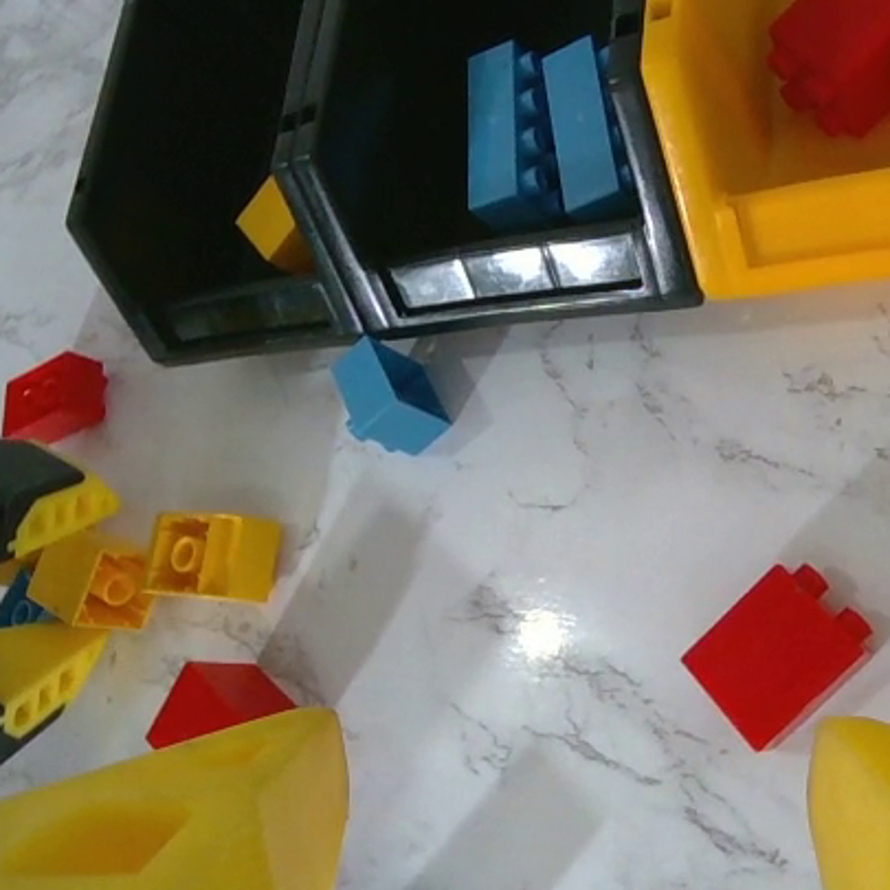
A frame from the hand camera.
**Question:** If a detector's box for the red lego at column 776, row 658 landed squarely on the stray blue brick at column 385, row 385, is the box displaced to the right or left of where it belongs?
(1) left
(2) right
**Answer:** 1

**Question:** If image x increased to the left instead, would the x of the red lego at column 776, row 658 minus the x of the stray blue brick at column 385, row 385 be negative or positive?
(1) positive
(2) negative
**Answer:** 2

